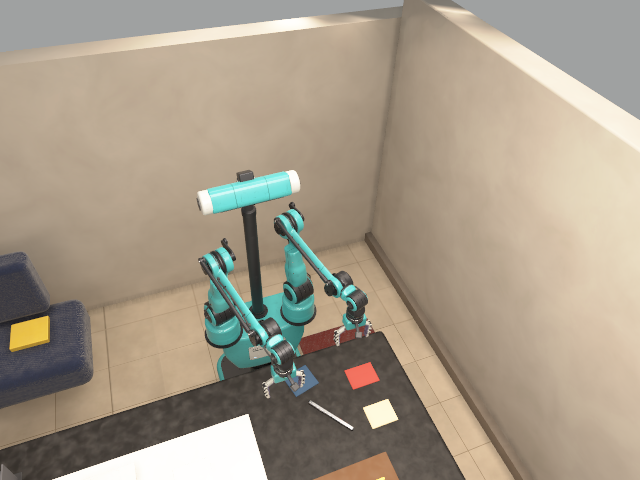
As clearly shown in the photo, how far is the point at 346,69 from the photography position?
279.9 cm

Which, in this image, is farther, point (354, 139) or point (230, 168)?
point (354, 139)

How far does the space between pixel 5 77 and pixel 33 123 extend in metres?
0.242

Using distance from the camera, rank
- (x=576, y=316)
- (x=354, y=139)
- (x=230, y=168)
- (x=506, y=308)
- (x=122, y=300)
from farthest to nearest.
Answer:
(x=122, y=300)
(x=354, y=139)
(x=230, y=168)
(x=506, y=308)
(x=576, y=316)

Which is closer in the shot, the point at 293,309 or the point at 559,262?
the point at 559,262

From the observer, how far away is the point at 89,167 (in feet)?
8.642

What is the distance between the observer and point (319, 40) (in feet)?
8.606

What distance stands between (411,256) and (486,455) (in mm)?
1251

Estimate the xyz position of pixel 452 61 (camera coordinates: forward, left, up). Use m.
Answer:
(2.360, -0.634, 0.855)

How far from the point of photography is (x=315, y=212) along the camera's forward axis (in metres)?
3.476

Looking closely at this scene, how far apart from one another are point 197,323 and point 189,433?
1.335m

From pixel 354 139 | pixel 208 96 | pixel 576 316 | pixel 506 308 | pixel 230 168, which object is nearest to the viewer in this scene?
pixel 576 316

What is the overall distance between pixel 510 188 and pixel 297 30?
1333mm

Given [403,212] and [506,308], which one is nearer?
[506,308]

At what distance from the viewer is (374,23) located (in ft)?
8.766

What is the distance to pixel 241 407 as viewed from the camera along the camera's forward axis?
2.078 meters

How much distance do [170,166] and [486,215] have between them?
173.7cm

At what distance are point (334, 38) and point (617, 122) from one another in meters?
1.511

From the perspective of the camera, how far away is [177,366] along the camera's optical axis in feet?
9.969

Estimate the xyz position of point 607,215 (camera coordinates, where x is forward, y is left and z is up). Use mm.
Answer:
(1730, -1009, 86)

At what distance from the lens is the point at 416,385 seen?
2.992 metres

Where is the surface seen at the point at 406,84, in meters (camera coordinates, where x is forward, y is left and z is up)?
(2.813, -0.494, 0.888)

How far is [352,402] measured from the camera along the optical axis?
6.917 ft
